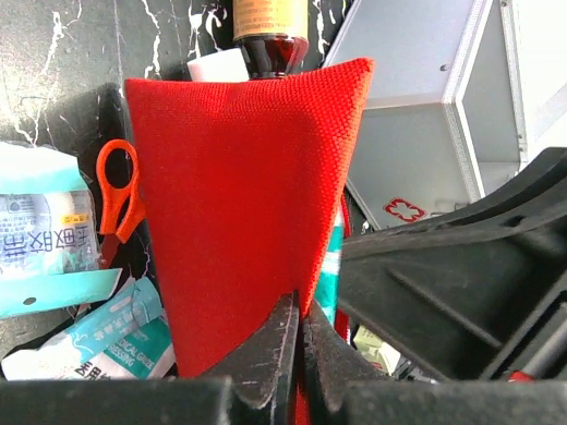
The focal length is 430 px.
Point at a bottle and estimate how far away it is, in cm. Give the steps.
Position in the image: (270, 15)
Endpoints: (234, 33), (307, 32)
Apparent span = √((307 − 234)² + (33 − 32)²) = 73 px
Actual span ≈ 4.2 cm
Distance = focal length × actual span / apparent span = 430 × 4.2 / 73 = 24.7 cm
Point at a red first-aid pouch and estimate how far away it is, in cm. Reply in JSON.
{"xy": [243, 161], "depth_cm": 14.0}
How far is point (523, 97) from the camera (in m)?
0.41
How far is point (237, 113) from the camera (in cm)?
13.8
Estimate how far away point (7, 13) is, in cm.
16.4
